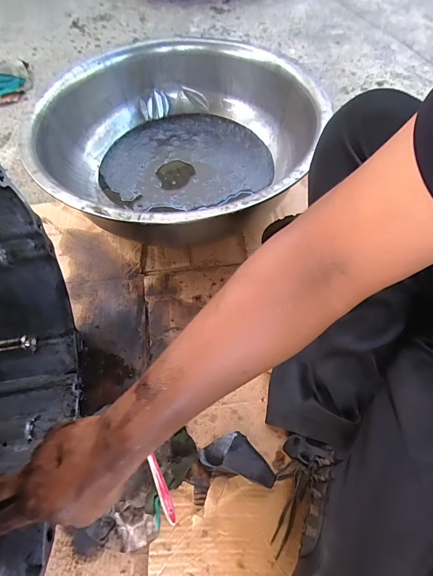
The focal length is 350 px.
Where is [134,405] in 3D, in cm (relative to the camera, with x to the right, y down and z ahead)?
(-6.7, 9.7, 28.5)

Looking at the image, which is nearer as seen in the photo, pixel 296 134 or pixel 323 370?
pixel 323 370

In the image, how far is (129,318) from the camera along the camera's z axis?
0.560m

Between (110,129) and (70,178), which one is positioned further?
(110,129)

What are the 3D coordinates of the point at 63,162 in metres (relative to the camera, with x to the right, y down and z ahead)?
(-0.283, -0.233, 0.642)

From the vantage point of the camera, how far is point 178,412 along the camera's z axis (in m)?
0.289

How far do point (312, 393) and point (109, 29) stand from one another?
1.143 metres

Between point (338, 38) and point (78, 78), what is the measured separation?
71.0 centimetres

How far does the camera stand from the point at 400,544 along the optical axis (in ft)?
0.823

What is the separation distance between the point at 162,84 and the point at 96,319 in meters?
0.534

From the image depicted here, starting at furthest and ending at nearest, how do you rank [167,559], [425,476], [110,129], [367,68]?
[367,68] > [110,129] > [167,559] > [425,476]

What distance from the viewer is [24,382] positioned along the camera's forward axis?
49.8 cm

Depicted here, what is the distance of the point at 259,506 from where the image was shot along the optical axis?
1.414 ft

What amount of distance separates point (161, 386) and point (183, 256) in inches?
13.75

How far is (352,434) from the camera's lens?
0.388m

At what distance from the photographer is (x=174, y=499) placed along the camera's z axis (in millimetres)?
420

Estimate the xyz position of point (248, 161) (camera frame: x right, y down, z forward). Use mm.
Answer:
(64, -259, 706)

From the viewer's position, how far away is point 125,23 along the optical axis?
1029 millimetres

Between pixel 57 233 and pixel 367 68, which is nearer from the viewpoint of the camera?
pixel 57 233

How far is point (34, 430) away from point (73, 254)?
0.293 metres

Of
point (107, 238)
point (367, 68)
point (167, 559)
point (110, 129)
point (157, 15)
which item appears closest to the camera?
point (167, 559)

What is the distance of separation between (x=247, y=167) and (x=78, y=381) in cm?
50.2

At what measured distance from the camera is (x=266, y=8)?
1.043 metres
